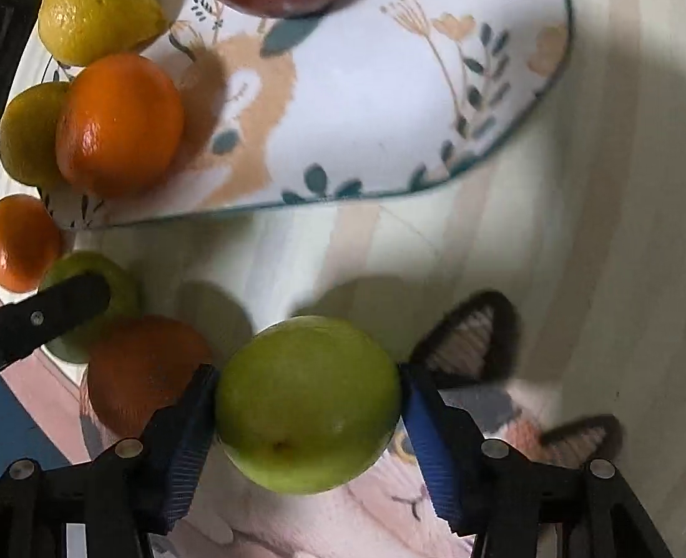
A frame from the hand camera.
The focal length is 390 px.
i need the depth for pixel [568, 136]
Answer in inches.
Approx. 4.4in.
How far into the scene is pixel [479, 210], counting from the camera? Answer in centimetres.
Approx. 12.5cm.
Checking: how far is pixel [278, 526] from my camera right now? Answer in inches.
Approx. 6.3in.
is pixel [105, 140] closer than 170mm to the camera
Yep.
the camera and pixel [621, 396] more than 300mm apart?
Nope.
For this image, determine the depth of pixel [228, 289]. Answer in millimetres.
Approx. 159mm.
